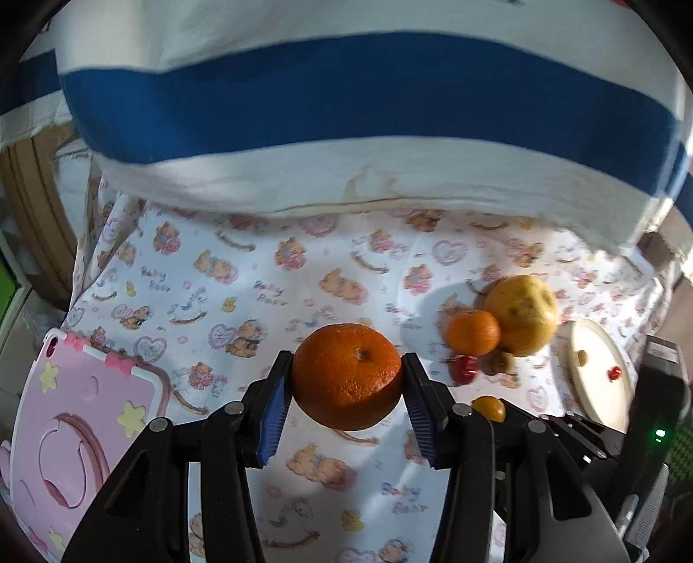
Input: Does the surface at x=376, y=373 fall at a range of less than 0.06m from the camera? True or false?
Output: False
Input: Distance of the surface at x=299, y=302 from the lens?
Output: I'd estimate 0.25m.
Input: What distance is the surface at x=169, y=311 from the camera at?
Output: 0.23m from the camera.
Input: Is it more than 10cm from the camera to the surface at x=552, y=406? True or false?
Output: True
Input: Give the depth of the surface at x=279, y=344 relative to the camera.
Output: That's 0.22m.
